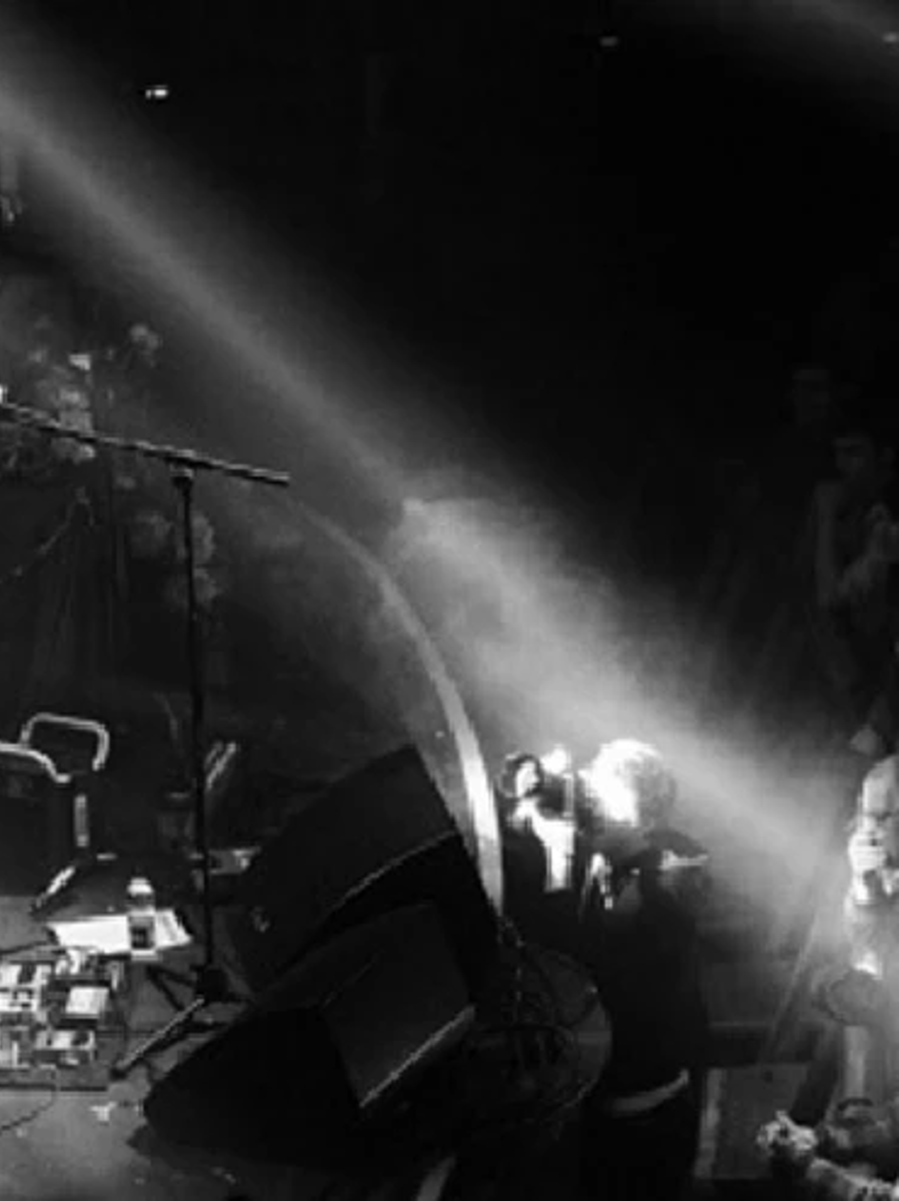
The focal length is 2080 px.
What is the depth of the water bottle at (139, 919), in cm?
748.8
